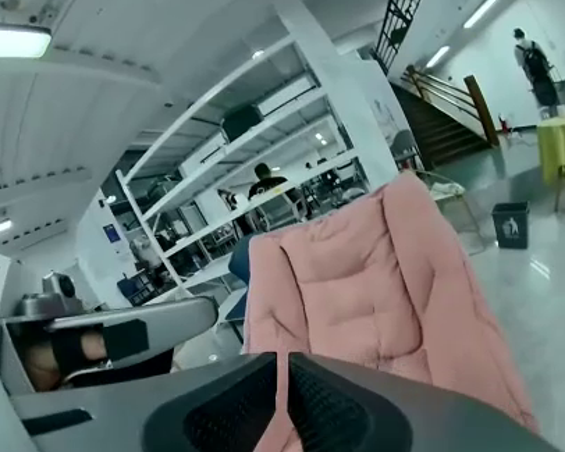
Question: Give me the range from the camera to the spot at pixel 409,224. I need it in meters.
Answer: 0.513m

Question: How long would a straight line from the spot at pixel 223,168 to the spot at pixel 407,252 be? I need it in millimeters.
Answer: 1624mm

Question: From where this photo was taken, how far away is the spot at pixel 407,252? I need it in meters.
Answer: 0.516m

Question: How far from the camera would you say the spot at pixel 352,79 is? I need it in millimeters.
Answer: 1380mm

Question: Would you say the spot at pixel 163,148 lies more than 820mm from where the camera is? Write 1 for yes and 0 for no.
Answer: 1

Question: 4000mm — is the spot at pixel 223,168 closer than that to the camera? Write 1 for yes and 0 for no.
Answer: 1

